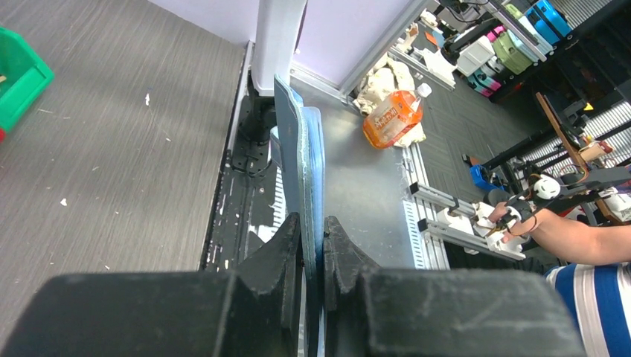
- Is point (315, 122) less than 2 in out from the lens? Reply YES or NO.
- NO
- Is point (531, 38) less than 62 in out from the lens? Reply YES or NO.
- YES
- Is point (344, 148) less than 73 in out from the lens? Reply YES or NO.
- YES
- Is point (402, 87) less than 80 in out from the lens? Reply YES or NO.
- YES
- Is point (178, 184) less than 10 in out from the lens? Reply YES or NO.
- NO
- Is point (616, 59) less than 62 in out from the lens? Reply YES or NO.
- NO
